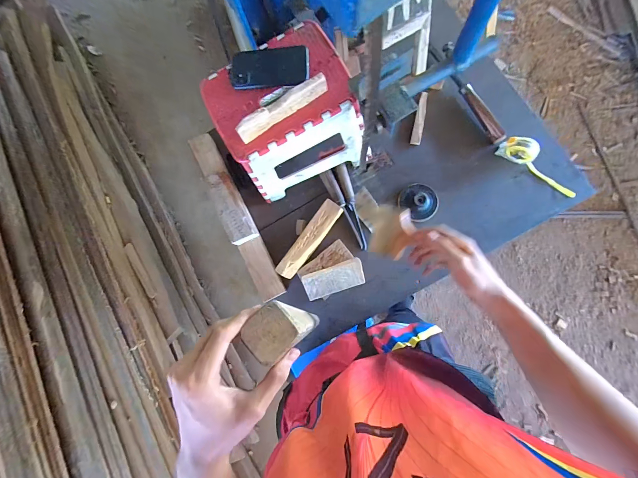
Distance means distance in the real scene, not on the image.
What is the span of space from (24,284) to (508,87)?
166.9cm

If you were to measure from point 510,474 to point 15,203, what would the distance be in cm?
160.0

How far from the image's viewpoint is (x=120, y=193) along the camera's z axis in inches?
52.80

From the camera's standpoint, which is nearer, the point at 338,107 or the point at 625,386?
the point at 338,107

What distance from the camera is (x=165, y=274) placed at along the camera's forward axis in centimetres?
131.2

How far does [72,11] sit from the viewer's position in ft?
5.35

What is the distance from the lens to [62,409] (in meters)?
0.97

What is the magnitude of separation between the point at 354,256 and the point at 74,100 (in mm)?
1649

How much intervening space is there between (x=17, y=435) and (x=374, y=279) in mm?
1199

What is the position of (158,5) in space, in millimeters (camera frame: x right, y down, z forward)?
(-1012, -1470, 1757)

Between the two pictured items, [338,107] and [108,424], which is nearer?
[338,107]

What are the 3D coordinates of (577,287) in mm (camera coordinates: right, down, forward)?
(1167, 219, 1259)

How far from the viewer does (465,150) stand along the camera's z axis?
69.1 cm

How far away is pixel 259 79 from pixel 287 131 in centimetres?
12.7

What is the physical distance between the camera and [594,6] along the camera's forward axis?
140.7 cm

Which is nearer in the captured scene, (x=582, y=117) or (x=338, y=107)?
(x=338, y=107)

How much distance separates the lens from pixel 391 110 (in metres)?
0.46

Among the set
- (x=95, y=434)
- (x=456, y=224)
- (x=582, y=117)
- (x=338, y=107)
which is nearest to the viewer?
(x=338, y=107)

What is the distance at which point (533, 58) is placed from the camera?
145.6 centimetres

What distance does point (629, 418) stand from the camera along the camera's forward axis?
0.963 ft

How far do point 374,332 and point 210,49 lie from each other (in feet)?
6.21

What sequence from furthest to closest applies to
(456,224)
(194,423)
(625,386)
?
(625,386) → (456,224) → (194,423)

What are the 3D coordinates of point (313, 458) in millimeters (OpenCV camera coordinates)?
(-5, 217, 276)
